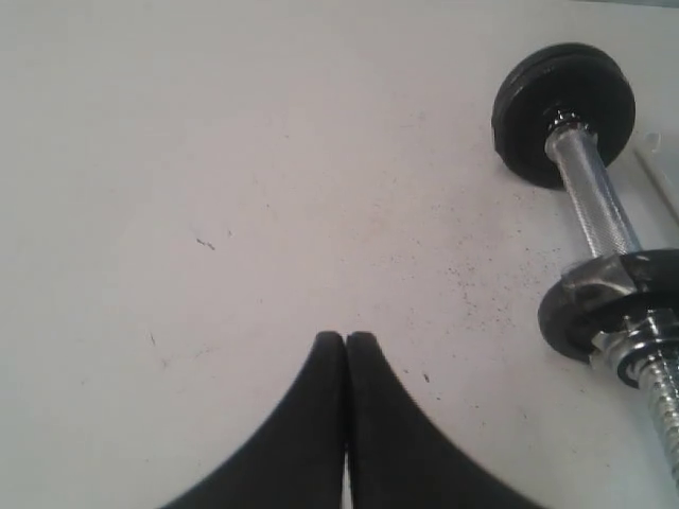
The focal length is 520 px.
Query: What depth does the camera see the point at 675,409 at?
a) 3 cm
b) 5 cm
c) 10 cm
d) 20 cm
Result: d
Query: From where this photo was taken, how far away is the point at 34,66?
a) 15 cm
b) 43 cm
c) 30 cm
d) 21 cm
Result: b
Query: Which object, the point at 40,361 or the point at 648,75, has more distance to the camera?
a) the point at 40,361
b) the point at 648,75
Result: b
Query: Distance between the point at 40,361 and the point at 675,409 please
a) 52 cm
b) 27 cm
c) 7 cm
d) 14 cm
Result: b
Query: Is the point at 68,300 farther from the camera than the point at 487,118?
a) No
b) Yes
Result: a
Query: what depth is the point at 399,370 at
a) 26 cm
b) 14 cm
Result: a
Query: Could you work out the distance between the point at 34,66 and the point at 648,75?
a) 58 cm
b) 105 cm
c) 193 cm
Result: a
